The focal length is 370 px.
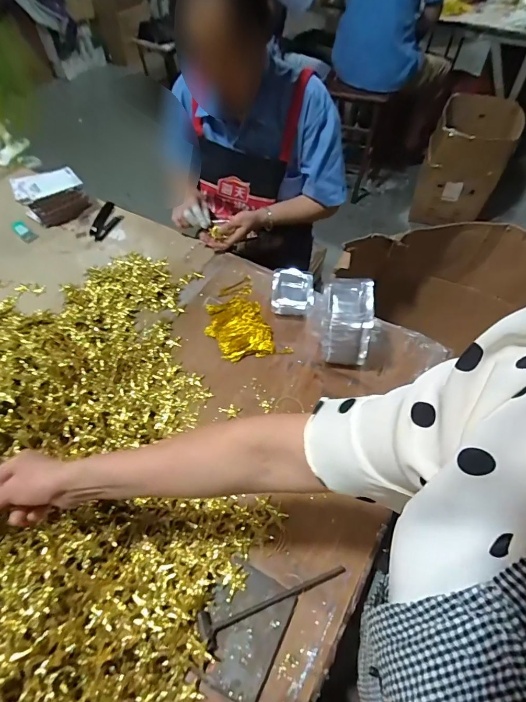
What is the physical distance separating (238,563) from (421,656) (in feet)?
1.191

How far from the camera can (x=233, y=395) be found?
26.48 inches

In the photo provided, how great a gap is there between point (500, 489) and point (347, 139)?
2.535 m

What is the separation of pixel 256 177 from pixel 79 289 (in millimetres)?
499

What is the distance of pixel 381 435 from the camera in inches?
10.49

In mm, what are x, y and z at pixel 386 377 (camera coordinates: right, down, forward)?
(229, 49, 700)

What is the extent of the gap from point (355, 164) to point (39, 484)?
2.697 metres

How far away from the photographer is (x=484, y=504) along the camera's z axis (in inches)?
8.00

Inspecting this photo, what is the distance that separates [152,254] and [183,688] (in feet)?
2.686

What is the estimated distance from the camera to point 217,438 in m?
0.355

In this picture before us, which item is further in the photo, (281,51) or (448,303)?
(281,51)

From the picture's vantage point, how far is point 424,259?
1.162 m

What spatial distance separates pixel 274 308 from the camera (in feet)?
2.531

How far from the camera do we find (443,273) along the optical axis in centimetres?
124.3

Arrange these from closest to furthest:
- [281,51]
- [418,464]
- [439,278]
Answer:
[418,464] < [439,278] < [281,51]

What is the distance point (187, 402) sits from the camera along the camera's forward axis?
0.665 m

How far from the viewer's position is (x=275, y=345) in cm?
73.4

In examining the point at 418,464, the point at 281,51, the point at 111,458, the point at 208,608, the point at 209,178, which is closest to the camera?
the point at 418,464

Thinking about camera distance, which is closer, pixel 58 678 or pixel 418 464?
pixel 418 464

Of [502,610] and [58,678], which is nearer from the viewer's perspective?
[502,610]

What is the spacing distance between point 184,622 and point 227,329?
478 millimetres

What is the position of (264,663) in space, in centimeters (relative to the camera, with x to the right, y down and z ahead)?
(0.2, 38.3, 45.3)

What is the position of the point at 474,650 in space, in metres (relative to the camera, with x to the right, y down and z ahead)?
(0.103, 0.146, 0.182)
